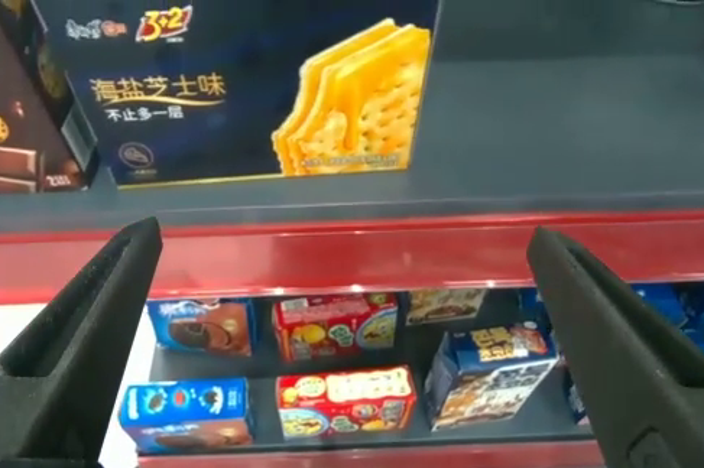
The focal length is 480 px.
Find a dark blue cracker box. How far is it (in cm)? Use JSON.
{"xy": [182, 416], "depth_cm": 47.7}
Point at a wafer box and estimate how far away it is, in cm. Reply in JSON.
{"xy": [266, 91], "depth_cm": 19.3}
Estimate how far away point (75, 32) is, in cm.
17.0
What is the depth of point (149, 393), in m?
0.488
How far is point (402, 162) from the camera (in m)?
0.231
